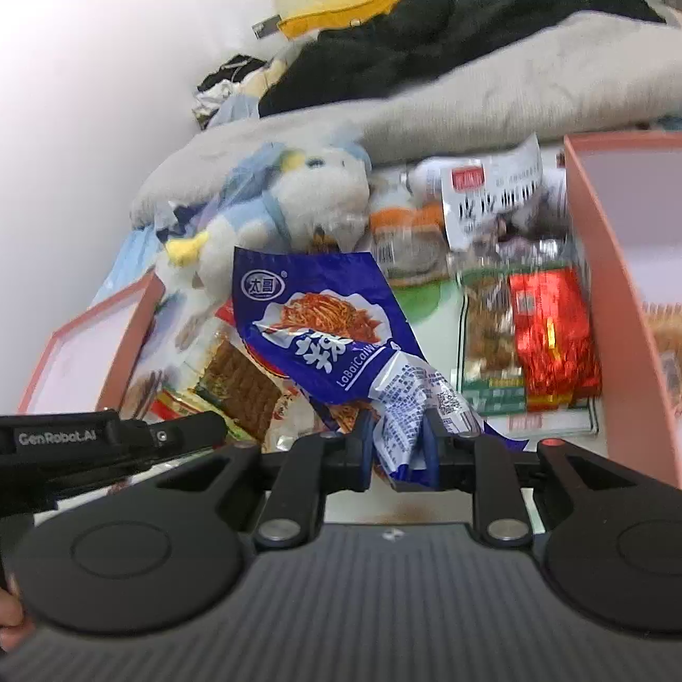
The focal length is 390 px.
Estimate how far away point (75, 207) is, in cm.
98.5
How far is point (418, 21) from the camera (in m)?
0.613
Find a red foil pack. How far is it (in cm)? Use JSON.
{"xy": [553, 339], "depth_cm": 26.2}
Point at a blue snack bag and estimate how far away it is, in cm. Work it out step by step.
Location: (326, 318)
Edges: (307, 393), (394, 298)
Size in pixels = sqrt((394 - 307)^2 + (393 - 298)^2) = 129 px
Actual size: about 5.2 cm
Depth = focal length * actual size / size in pixels = 390 * 5.2 / 129 = 15.7 cm
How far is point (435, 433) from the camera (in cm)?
10.9
